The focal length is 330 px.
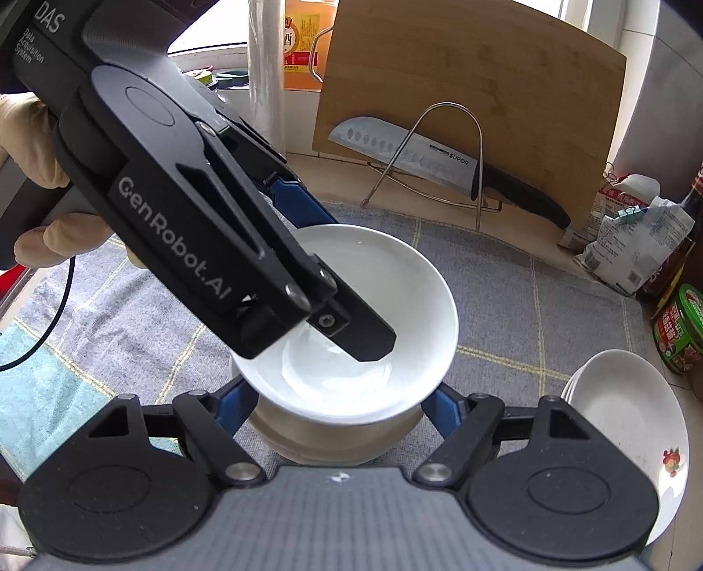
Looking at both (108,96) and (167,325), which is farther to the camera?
(167,325)

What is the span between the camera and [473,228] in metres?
0.372

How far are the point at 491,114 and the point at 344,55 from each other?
179 mm

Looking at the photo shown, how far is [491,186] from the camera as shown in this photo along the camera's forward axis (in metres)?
0.319

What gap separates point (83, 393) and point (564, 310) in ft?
1.597

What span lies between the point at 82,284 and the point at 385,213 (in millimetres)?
370

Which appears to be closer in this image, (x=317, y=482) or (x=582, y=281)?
(x=317, y=482)

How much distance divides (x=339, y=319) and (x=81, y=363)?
0.903 ft

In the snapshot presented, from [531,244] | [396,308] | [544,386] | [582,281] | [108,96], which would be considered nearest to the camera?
[108,96]

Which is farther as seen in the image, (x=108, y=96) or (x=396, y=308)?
(x=396, y=308)

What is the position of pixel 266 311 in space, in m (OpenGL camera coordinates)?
(-0.015, -0.002, -0.065)

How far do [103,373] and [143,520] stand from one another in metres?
0.259

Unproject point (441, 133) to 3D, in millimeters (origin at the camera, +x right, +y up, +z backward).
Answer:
(110, 185, -314)

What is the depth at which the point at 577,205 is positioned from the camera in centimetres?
30.5

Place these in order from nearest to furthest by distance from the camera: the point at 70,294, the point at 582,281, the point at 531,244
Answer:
the point at 70,294 < the point at 582,281 < the point at 531,244

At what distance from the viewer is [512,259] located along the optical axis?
13.58 inches

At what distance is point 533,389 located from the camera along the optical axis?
242 millimetres

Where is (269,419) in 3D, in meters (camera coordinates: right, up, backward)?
(-0.030, -0.049, -0.127)

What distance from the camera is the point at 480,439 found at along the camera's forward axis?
6.8 cm

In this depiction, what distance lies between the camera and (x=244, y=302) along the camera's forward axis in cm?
6.5

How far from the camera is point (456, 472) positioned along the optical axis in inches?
2.14

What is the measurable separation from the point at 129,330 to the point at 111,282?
0.078m

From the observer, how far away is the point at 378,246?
6.45 inches
